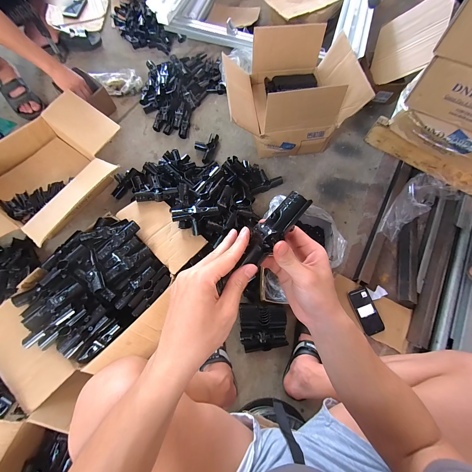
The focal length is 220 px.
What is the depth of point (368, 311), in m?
0.720
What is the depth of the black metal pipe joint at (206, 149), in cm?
91.2
